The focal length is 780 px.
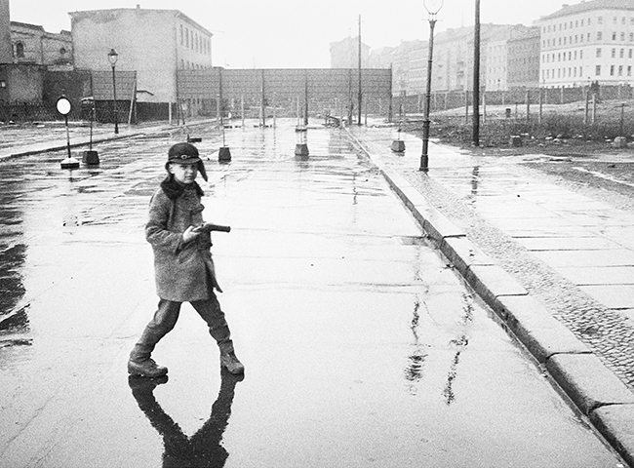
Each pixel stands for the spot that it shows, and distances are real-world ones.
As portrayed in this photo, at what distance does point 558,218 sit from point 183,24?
65.9 metres

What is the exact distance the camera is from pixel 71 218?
37.0 ft

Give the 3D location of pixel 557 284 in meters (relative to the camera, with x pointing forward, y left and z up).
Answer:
(6.91, -2.13, -0.44)

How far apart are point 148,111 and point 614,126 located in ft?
110

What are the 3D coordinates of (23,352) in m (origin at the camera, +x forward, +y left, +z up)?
(5.33, 2.00, -0.81)

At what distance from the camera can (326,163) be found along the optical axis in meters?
20.8

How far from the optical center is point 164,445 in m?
3.90

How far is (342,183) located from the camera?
1574 centimetres

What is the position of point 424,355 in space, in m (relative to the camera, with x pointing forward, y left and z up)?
(5.29, -0.73, -0.82)

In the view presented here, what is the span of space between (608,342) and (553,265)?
2544mm

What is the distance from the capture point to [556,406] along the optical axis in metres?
4.43

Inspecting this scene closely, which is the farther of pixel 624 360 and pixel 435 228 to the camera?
pixel 435 228

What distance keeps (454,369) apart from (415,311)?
4.55 ft

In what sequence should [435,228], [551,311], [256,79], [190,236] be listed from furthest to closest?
1. [256,79]
2. [435,228]
3. [551,311]
4. [190,236]

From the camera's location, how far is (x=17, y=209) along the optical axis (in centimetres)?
1238

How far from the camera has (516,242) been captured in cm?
895

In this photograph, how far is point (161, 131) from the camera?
41969 mm

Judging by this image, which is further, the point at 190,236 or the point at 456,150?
the point at 456,150

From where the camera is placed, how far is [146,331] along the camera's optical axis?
4.93 meters

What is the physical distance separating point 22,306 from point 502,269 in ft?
14.1

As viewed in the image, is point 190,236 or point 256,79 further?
point 256,79

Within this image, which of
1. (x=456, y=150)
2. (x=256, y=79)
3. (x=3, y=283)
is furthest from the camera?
(x=256, y=79)

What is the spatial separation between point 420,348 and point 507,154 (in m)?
17.5
